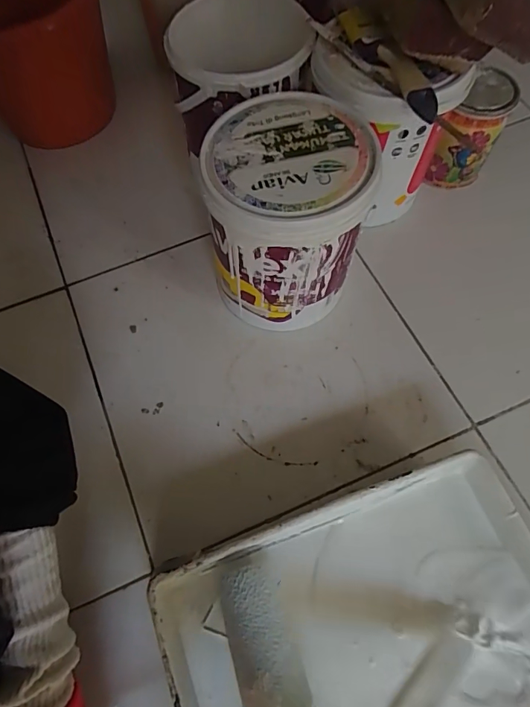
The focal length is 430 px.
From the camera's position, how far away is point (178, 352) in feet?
1.86

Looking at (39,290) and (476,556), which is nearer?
(476,556)

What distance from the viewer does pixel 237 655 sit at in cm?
35.4

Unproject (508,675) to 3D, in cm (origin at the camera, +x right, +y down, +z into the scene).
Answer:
(21.8, 29.0, 39.5)

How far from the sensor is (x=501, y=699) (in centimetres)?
38.7

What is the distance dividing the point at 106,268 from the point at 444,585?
56.4 cm

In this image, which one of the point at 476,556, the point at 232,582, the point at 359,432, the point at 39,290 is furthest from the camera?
the point at 39,290

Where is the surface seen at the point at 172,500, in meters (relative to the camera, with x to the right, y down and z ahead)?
(-0.107, 0.168, 0.483)

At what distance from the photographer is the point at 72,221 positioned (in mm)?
661

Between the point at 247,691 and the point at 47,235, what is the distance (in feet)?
2.05

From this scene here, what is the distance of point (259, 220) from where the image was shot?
39.9cm

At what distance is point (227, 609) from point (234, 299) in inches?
13.35

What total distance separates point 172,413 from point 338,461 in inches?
8.14

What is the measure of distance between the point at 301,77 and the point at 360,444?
0.44 meters

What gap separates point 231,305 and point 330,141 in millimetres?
230

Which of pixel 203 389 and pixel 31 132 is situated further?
pixel 31 132

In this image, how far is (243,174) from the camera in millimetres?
416

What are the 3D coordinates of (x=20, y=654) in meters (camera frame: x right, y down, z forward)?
(-0.176, 0.216, 0.294)

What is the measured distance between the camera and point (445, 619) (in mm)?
401

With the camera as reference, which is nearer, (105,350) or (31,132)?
(105,350)

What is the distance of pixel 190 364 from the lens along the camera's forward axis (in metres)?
0.56

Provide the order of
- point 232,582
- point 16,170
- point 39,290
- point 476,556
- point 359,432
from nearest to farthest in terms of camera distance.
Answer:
point 232,582
point 476,556
point 359,432
point 39,290
point 16,170

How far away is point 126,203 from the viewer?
68.5 cm
